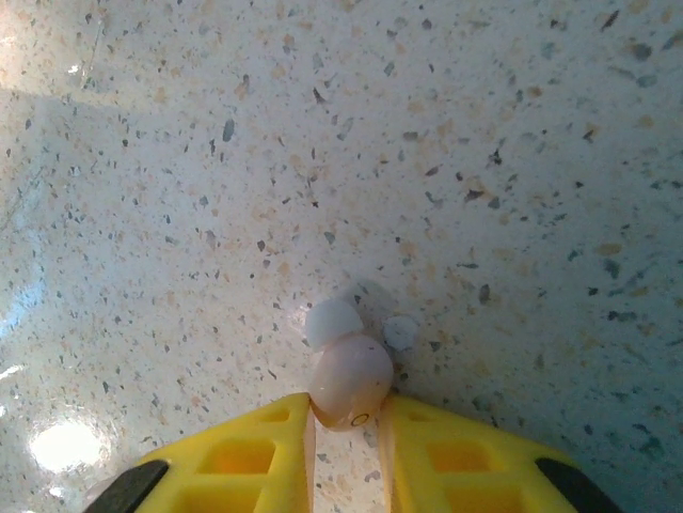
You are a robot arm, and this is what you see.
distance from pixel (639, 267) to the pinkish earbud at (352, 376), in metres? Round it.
0.05
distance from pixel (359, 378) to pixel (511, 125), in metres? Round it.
0.06
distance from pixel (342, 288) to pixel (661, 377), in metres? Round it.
0.06
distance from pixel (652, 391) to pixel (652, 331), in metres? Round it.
0.01
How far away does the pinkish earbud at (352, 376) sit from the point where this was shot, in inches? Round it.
3
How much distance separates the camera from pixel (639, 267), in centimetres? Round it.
7
